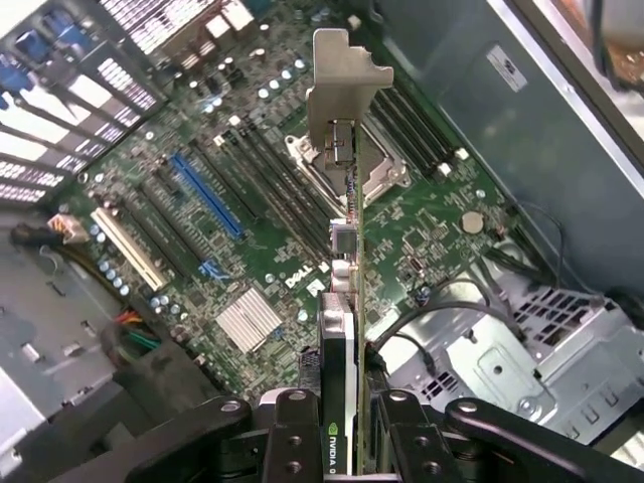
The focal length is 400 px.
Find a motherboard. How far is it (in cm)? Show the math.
Location: (206, 213)
Endpoints: (147, 301), (415, 87)
Size in pixels = sqrt((415 - 147)**2 + (301 - 87)**2) = 343 px
Physical size ~ 30.7 cm
Distance from the camera = focal length * physical size / size in pixels = 400 * 30.7 / 343 = 35.8 cm
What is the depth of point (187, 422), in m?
0.091
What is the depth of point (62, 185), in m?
0.345
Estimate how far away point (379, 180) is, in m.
0.353
